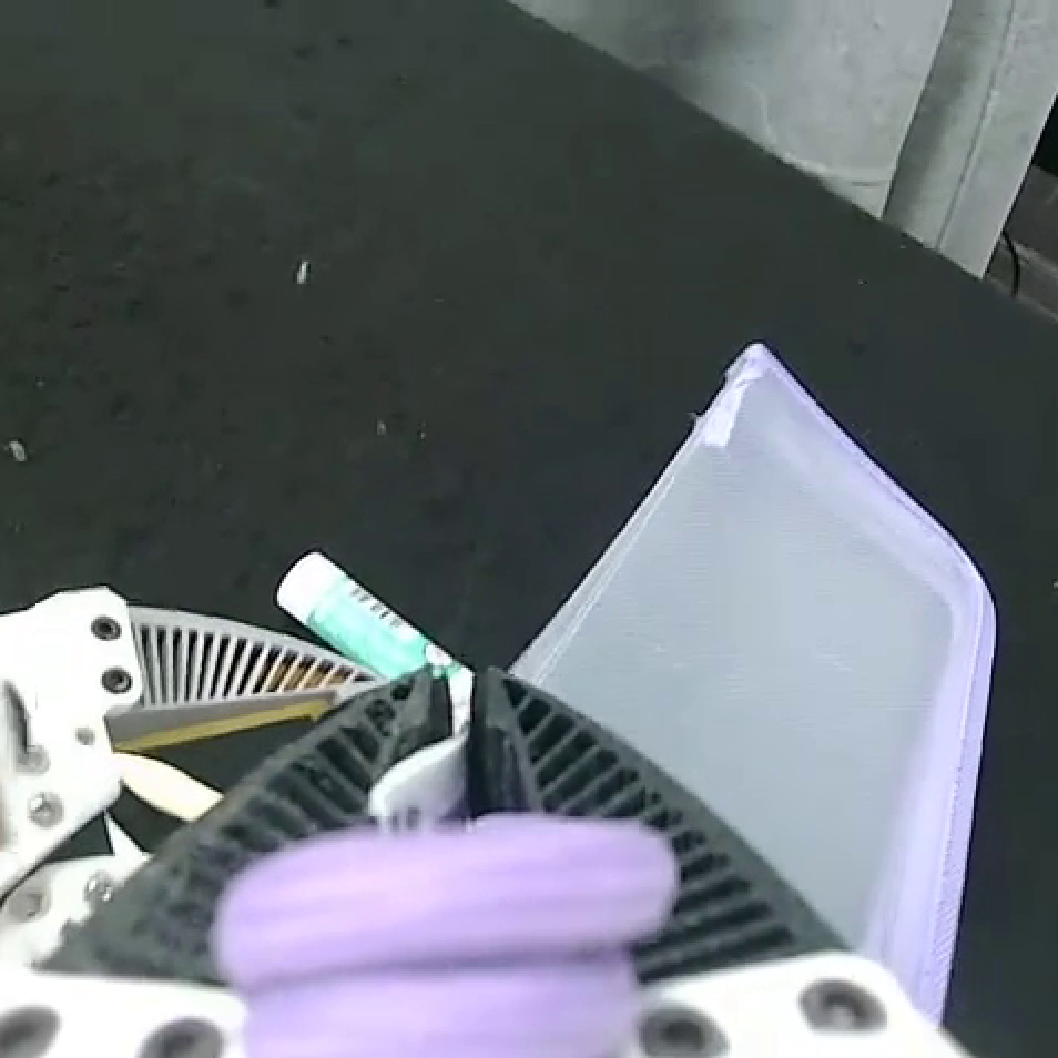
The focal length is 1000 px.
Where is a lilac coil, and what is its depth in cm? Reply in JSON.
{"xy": [358, 943], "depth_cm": 7.9}
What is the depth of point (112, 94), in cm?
41.4
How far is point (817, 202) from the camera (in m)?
0.425
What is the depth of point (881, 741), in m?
0.319
